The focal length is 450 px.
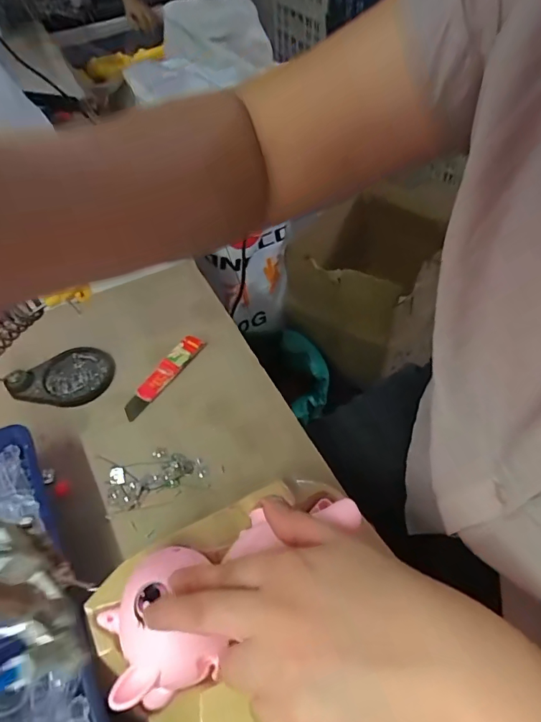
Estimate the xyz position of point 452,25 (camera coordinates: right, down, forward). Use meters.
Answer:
(0.078, -0.144, 0.193)

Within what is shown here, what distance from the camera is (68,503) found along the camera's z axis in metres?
0.364

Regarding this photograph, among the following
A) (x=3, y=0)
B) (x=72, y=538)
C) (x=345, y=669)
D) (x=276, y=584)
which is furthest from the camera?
(x=3, y=0)

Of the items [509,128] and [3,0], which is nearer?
[509,128]

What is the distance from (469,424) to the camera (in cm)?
28.4

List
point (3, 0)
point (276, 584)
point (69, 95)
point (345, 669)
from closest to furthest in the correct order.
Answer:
point (345, 669), point (276, 584), point (69, 95), point (3, 0)

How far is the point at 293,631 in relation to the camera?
0.589 feet

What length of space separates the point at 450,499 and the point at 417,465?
0.104m

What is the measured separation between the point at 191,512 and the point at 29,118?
690mm

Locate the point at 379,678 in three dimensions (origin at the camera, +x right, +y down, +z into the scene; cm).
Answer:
(4.0, 11.7, 16.6)

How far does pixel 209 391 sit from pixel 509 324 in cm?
27.2

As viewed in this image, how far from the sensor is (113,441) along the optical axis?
400 millimetres

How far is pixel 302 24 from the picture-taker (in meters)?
2.312

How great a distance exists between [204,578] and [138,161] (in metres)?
0.202

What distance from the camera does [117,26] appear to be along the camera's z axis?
78.04 inches

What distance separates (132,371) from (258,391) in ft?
0.417

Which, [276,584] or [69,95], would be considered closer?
[276,584]

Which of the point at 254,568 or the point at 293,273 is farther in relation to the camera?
the point at 293,273

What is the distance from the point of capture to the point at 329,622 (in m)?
0.179

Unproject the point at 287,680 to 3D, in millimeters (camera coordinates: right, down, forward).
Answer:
(7, 123, 175)

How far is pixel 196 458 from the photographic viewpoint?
385 mm

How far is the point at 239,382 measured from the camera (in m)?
0.435

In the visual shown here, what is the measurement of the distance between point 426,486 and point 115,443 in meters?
0.272
